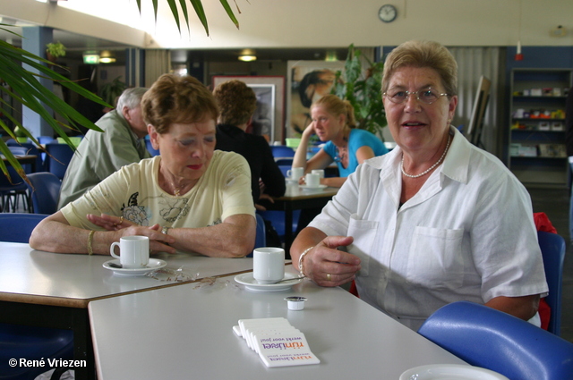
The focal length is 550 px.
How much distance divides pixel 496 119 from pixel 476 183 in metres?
11.1

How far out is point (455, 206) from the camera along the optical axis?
154 cm

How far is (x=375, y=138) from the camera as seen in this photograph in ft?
13.8

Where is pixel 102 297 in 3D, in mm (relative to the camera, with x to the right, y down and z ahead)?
(-448, 262, 1332)

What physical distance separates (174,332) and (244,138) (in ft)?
7.20

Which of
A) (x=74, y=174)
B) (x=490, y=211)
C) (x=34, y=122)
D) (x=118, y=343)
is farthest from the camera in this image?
(x=34, y=122)

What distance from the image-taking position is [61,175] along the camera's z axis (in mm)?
6484

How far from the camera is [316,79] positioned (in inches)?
475

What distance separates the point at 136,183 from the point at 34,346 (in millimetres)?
686

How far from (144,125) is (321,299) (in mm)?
2202

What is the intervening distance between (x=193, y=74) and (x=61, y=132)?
13.7 metres

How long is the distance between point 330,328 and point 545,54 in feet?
38.2

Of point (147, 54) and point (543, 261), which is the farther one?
point (147, 54)

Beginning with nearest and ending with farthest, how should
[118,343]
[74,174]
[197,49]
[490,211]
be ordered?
[118,343] < [490,211] < [74,174] < [197,49]

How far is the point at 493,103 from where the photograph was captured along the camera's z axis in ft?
38.1

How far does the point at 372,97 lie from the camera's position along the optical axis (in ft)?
23.7

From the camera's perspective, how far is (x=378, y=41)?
1126 centimetres

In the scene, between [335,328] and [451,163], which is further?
[451,163]

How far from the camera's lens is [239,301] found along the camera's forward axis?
132 centimetres

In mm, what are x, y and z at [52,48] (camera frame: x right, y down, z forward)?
(-4132, -2497, 9648)

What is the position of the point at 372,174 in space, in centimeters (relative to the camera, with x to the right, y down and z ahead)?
(28, -5, 180)

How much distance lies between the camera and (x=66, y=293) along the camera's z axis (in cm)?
134
